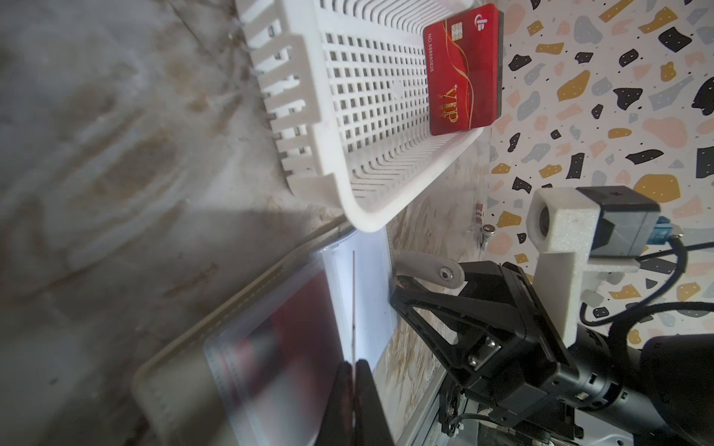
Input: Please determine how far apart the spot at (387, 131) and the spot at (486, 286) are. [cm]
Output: 13.8 cm
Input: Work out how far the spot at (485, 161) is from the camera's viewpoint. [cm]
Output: 54.6 cm
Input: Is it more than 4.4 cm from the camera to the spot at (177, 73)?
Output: Yes
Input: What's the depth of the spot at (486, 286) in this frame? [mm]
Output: 199 mm
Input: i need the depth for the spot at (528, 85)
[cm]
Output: 58.4 cm
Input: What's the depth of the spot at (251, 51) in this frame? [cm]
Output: 9.6 cm
